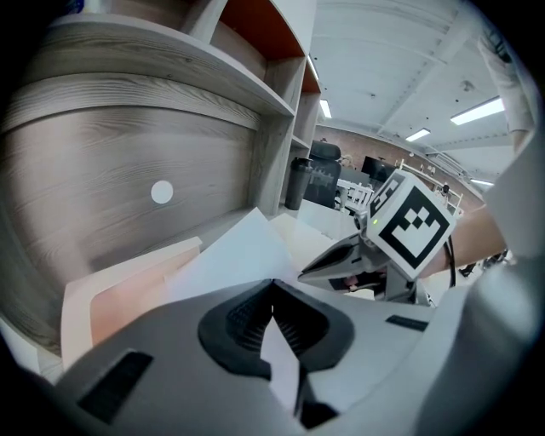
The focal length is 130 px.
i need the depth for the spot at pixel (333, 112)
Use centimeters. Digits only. 336.7
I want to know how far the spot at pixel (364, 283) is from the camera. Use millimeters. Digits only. 112
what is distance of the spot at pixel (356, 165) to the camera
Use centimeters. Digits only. 408.4
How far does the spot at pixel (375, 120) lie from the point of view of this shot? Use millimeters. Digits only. 2725
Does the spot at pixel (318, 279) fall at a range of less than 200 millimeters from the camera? Yes
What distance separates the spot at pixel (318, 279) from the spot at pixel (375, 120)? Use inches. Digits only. 197.4
